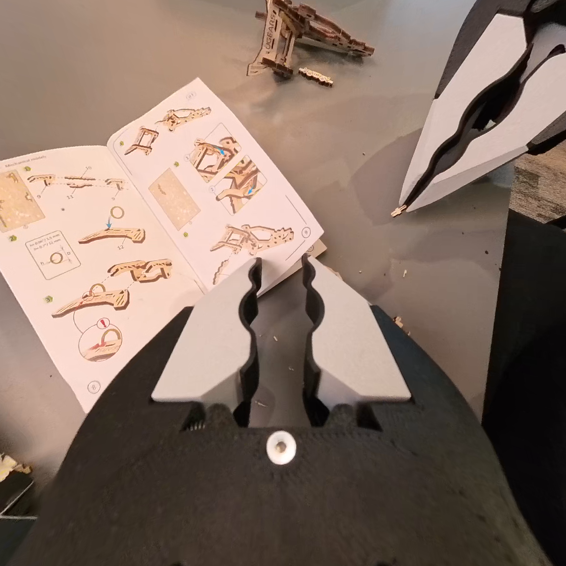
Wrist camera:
Operator: So which is further, the peg located at [397, 212] or the small wooden strip located at [315, 75]?
Robot: the small wooden strip
Operator: How far into the scene is point [55, 172], counting from the camera?
Robot: 15.8 centimeters
Operator: From the camera's point of view, which is nearer: the open instruction booklet located at [122, 214] or point [242, 94]?
Robot: the open instruction booklet located at [122, 214]
Operator: I'm trying to figure out if point [23, 100] or point [385, 331] is closer to the camera. Which?
Robot: point [385, 331]
Operator: Determine the distance from the open instruction booklet located at [122, 214] to point [385, 331].
Robot: 17.7 centimeters
Operator: Give me the depth of point [32, 497].
Robot: 13.1 centimeters
